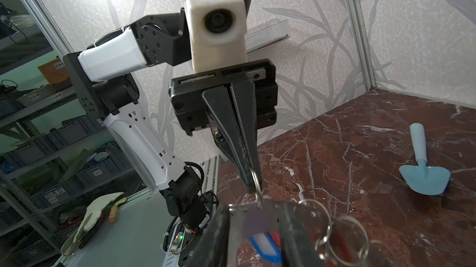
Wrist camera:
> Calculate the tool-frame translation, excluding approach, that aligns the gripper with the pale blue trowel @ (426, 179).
13.3 inches to the right and 7.2 inches down.
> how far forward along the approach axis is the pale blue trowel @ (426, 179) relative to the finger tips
7.4 inches.
